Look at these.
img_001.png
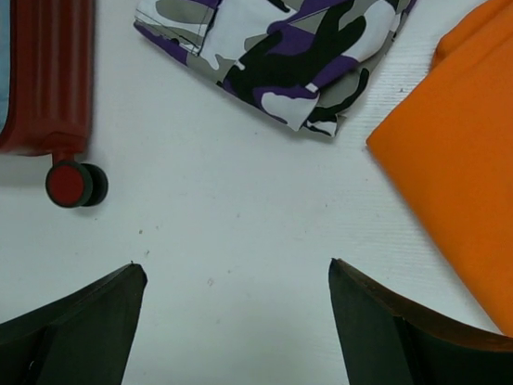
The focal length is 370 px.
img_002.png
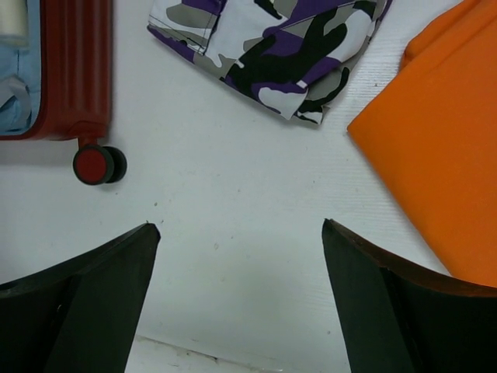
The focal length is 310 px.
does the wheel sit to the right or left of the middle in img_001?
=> left
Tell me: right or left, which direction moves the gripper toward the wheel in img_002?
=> left
